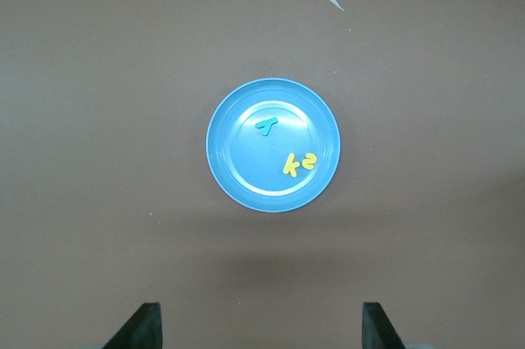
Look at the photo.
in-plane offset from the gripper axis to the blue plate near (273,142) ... left by 7 mm; up by 89 mm
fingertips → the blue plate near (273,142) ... 377 mm
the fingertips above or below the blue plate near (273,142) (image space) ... below
